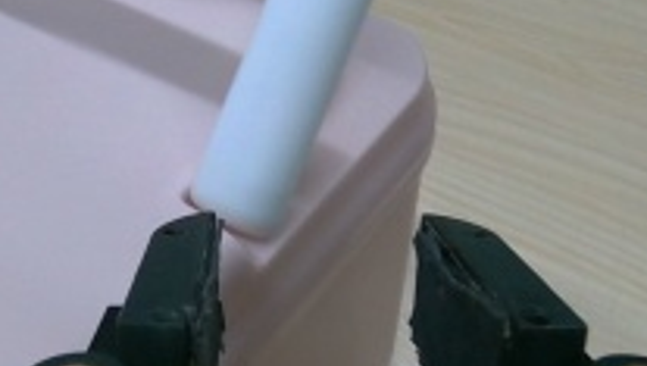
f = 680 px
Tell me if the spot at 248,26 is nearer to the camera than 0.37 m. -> yes
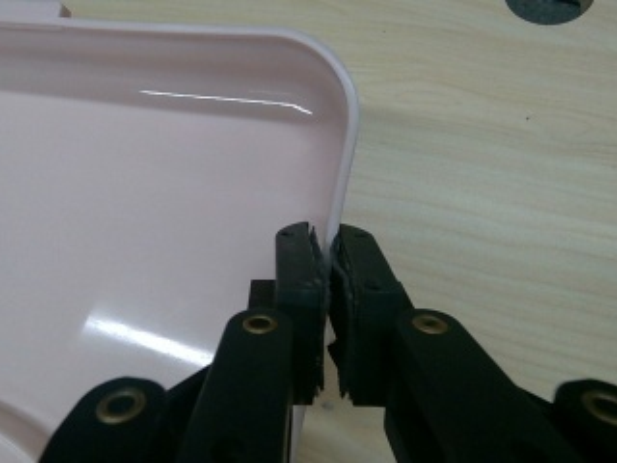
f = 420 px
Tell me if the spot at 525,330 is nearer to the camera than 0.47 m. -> yes
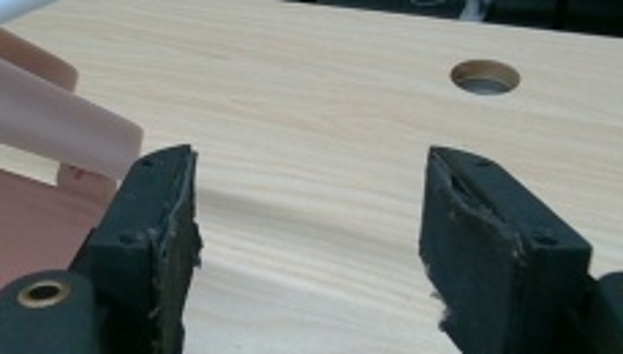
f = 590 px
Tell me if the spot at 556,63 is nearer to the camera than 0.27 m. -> no
